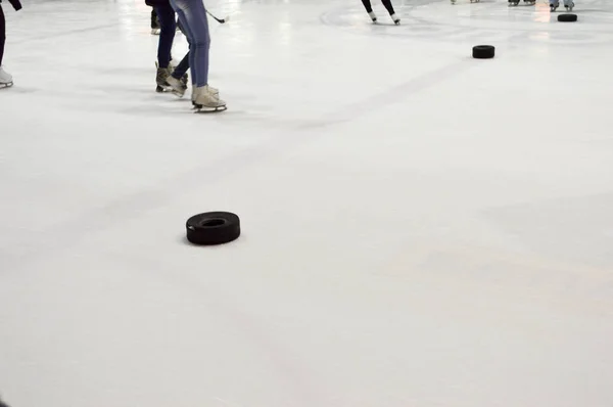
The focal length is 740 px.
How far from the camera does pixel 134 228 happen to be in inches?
98.5

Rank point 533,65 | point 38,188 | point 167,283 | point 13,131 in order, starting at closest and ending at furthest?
point 167,283, point 38,188, point 13,131, point 533,65

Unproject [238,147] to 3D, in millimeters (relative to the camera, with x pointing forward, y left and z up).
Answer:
(3445, 315, 258)

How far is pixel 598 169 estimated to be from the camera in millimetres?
2961

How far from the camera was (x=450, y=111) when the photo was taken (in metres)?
4.00

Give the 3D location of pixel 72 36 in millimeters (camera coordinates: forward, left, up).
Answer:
(7520, 2371, 1689)

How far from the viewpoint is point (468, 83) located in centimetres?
475

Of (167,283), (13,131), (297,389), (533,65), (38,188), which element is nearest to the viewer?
(297,389)

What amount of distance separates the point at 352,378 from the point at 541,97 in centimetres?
313

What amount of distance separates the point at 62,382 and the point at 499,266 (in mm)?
1205

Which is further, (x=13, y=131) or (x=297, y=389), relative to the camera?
(x=13, y=131)

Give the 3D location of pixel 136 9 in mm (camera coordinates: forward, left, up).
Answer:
(10281, 2352, 2677)

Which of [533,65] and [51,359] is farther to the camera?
[533,65]

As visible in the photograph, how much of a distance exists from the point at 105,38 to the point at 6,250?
545cm

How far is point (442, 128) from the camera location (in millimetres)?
3670

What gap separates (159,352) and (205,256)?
0.58 metres

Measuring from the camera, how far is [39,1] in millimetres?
11453

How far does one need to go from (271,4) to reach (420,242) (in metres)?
8.73

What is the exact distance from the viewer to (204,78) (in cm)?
410

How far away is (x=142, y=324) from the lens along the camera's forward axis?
184 cm

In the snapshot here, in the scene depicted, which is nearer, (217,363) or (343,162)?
(217,363)

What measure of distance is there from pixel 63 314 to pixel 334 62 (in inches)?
162

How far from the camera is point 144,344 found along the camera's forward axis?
174 cm
